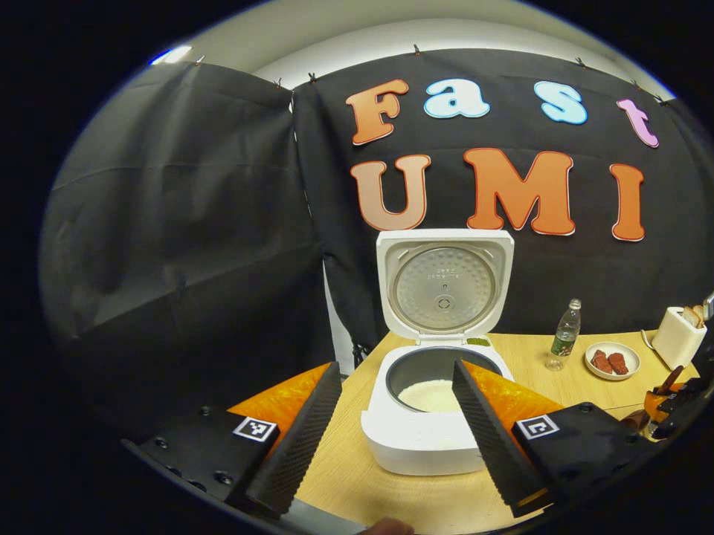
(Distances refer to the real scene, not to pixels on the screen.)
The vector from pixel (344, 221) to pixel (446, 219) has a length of 46.6 cm.
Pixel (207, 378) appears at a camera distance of 55.3 cm.
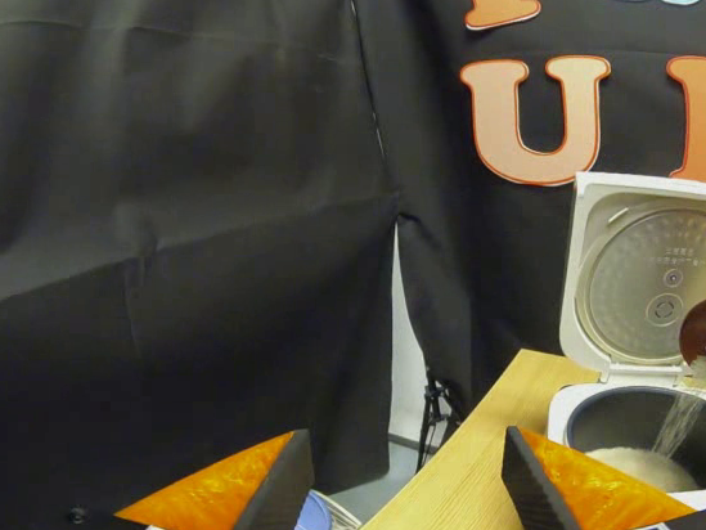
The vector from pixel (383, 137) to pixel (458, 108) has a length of 21.0 cm.
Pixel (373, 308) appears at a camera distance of 104.4 cm.
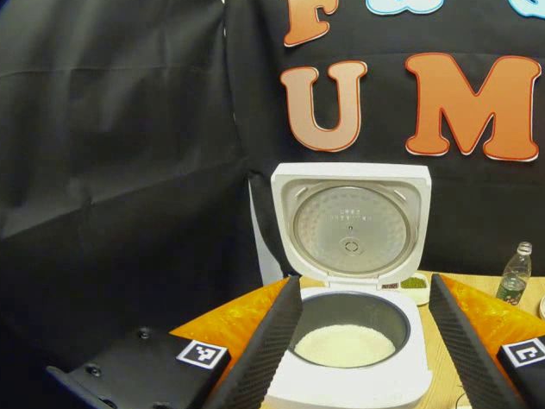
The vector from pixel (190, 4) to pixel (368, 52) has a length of 76.5 cm.
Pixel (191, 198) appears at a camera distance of 92.5 cm.
